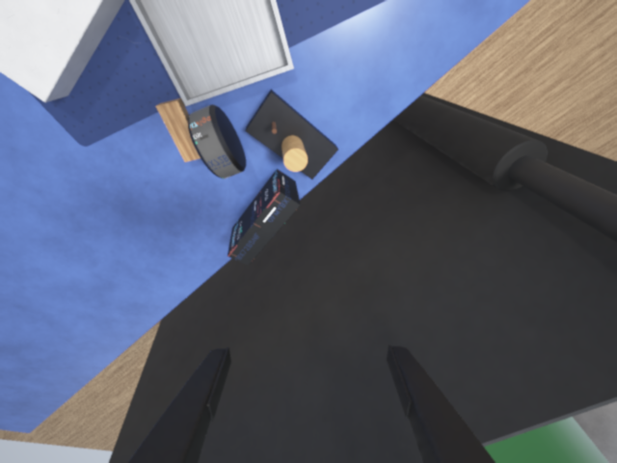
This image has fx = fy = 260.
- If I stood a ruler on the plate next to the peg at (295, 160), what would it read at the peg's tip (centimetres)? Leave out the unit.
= 5.2
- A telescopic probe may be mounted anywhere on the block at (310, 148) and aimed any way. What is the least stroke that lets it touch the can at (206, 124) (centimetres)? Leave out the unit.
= 1.5
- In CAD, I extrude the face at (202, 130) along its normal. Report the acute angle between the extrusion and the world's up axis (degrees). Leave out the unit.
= 39
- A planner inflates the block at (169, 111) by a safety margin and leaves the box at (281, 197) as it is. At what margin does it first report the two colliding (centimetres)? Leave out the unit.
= 9.5
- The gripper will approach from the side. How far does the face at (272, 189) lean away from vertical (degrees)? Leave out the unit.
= 0
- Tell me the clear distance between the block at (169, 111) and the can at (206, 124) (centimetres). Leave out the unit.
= 1.3
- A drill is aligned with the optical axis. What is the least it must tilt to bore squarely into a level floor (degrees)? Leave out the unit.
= 37
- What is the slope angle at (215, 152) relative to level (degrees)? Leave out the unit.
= 3
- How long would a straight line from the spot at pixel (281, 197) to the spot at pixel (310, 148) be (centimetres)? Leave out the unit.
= 8.6
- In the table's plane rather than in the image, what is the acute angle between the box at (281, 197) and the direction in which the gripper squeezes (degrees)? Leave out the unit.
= 50
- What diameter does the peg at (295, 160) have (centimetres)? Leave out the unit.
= 3.0
